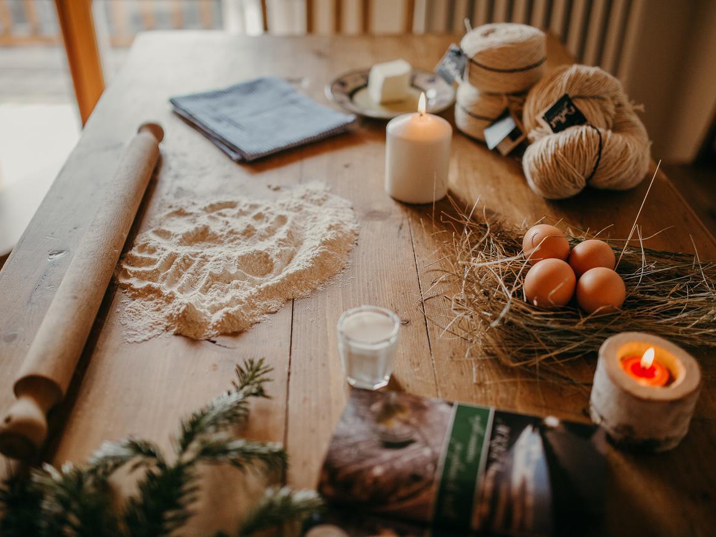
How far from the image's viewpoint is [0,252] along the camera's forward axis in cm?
128

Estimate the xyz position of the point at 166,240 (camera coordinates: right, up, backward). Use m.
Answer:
(-0.28, 0.04, -0.93)

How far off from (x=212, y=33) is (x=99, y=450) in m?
1.38

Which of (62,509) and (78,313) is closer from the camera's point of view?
(62,509)

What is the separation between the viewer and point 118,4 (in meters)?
3.73

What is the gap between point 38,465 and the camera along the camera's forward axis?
2.02 ft

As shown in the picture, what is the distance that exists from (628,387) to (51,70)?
376 cm

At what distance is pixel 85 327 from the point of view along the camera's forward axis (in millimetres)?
722

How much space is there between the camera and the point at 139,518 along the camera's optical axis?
517 millimetres

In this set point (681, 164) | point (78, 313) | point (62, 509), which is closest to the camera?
point (62, 509)

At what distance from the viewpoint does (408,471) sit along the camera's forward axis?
1.82 feet

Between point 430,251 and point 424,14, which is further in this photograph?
point 424,14

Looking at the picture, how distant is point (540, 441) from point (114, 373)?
466mm

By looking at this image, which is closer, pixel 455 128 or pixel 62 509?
pixel 62 509

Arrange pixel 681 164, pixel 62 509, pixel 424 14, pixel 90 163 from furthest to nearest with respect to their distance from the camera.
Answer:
pixel 424 14 → pixel 681 164 → pixel 90 163 → pixel 62 509

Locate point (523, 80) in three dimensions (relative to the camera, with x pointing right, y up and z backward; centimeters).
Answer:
(30, 34, -113)

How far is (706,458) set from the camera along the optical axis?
62 centimetres

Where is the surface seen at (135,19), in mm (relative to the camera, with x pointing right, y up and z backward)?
(-1379, 1545, -3926)

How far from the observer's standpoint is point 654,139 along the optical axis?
2608mm

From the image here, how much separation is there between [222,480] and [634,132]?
0.83 m

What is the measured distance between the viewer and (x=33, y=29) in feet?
12.5

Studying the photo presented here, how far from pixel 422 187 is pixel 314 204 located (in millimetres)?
178

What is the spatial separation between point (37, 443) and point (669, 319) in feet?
2.26
